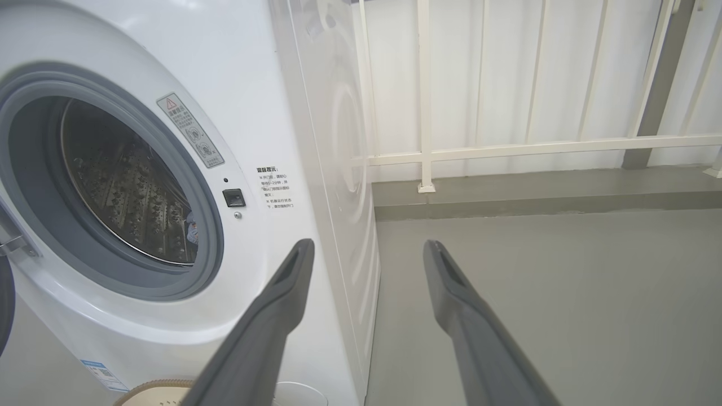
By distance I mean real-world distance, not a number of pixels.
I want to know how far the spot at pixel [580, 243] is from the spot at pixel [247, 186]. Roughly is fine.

101 cm.

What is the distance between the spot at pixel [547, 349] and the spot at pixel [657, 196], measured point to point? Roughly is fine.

85 cm.

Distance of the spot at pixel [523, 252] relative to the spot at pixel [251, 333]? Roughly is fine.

98 cm.

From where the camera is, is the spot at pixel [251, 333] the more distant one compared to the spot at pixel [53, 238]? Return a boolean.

False

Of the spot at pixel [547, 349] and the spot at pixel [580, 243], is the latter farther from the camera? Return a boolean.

True

